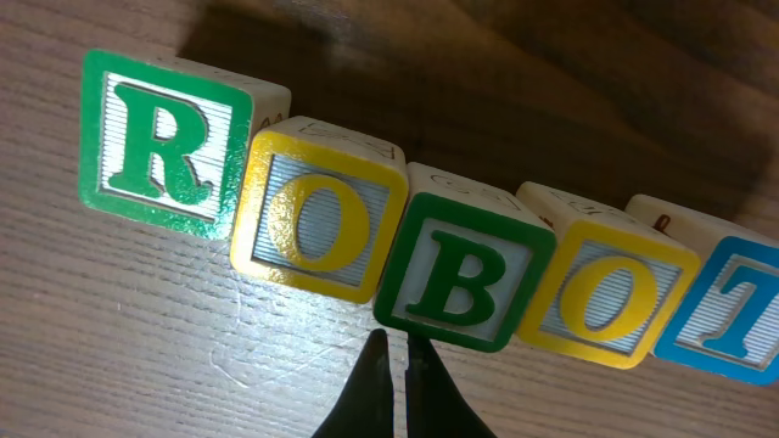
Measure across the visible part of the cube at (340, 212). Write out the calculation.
Physical size ≈ 3.0 cm
Edges: (243, 187), (396, 227)
Apparent size = √((396 - 243)² + (227 - 187)²) = 158 px
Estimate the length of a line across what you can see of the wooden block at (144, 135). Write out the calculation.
Physical size ≈ 3.0 cm
Edges: (82, 119), (244, 161)
Apparent size = √((244 - 82)² + (161 - 119)²) = 167 px
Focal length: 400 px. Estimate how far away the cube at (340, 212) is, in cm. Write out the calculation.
Depth = focal length · physical size / apparent size = 400 · 3.0 / 158 = 7.6 cm
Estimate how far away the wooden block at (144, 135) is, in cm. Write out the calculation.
Depth = focal length · physical size / apparent size = 400 · 3.0 / 167 = 7.2 cm
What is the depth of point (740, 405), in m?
0.127
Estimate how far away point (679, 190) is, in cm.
10.5
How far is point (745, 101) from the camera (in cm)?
9.8
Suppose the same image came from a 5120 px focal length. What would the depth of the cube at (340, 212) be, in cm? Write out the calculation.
Depth = focal length · physical size / apparent size = 5120 · 3.0 / 158 = 97.2 cm
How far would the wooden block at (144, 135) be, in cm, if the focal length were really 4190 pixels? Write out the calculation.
Depth = focal length · physical size / apparent size = 4190 · 3.0 / 167 = 75.3 cm
